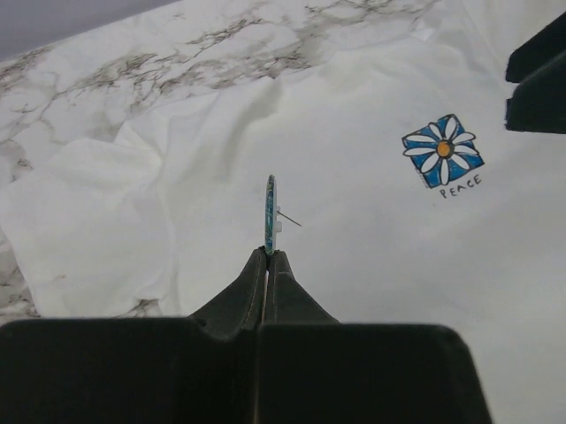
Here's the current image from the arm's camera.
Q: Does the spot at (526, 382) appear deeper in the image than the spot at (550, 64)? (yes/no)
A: yes
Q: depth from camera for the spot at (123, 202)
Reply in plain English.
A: The depth of the spot at (123, 202) is 37.3 cm.
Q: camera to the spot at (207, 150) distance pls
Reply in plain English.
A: From the lens, the spot at (207, 150) is about 36.7 cm away.
